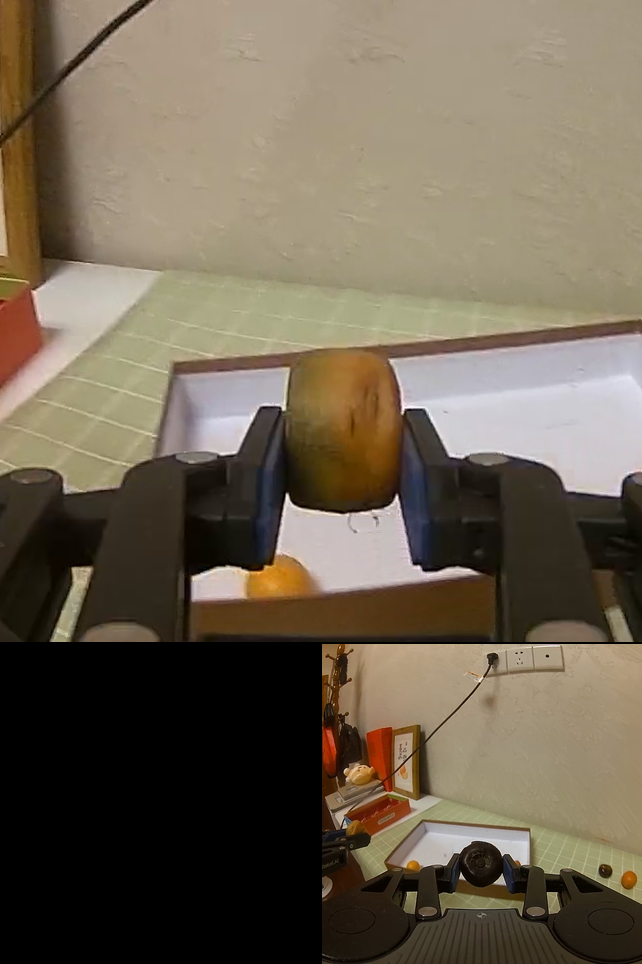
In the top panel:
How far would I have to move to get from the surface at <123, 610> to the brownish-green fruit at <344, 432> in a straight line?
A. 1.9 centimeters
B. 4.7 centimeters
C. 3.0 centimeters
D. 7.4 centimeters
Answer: D.
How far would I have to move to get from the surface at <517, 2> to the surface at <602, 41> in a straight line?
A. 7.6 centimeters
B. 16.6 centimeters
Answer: A.
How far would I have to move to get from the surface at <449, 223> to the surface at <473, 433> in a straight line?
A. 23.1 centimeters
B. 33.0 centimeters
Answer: A.
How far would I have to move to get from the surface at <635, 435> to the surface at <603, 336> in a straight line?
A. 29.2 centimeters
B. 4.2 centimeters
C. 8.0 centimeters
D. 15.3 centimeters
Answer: C.
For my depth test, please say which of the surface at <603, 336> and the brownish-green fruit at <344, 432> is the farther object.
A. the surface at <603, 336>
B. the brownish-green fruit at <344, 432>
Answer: A.
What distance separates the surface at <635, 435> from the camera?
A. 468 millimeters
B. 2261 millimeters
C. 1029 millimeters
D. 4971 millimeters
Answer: A.
